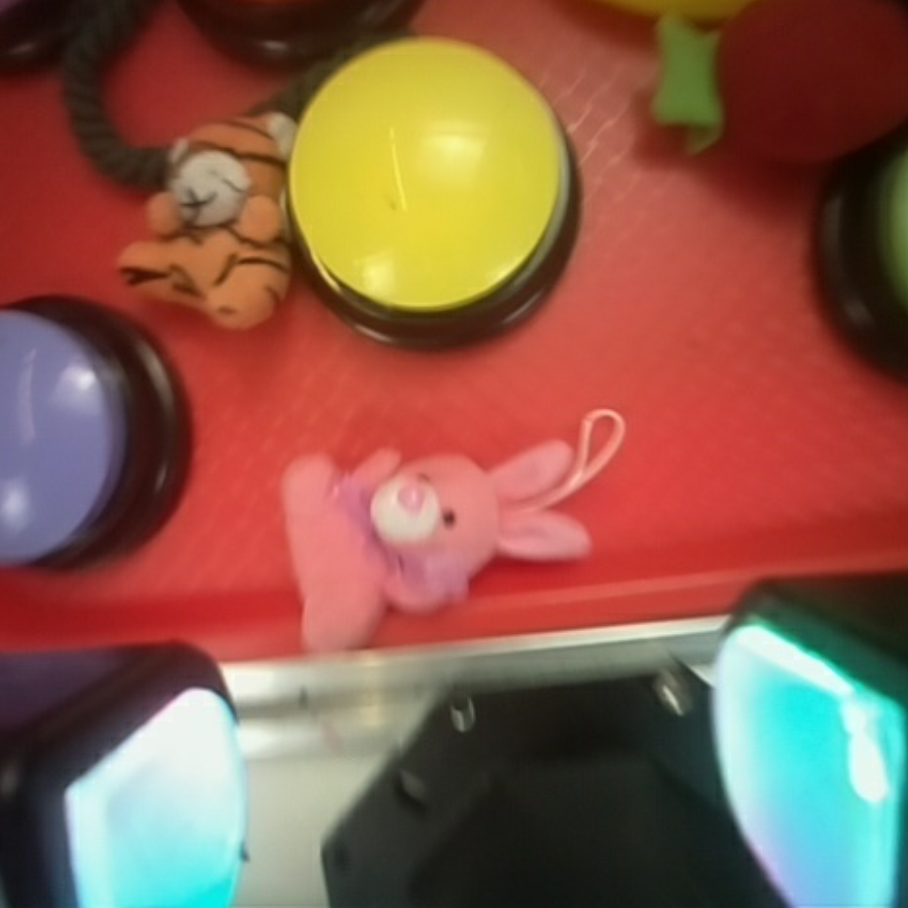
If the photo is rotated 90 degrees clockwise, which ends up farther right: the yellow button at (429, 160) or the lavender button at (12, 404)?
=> The yellow button
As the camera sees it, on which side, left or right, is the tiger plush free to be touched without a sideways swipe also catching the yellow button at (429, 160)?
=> Left
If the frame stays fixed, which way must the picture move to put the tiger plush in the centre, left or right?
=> Right
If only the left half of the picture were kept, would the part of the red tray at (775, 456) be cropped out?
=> Yes
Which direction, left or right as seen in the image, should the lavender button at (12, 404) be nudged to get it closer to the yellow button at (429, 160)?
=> Right
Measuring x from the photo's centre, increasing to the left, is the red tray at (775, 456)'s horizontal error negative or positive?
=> Negative
